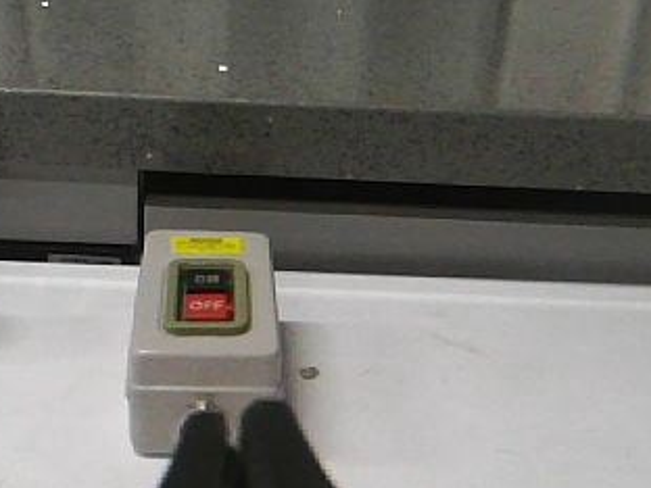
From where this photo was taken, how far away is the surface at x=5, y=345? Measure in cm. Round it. 46 cm
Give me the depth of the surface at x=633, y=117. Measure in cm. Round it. 51 cm
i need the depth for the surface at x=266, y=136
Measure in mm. 500 mm
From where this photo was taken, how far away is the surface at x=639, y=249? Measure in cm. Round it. 56 cm
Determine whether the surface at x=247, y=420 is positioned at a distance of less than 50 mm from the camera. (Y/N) N
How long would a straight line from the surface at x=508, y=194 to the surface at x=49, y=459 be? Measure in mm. 274 mm
